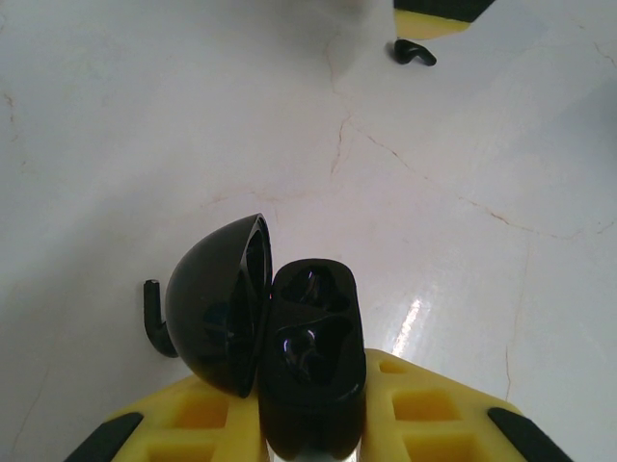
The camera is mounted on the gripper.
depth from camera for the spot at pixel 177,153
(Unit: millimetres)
approx. 179 mm

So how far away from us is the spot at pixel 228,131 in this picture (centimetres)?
approx. 19.1 cm

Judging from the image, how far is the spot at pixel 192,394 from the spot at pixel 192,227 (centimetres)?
approx. 11.1 cm

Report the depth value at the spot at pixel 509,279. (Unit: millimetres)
approx. 217 mm

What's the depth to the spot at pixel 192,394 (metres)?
approx. 0.067 m

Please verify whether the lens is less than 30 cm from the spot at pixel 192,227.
yes

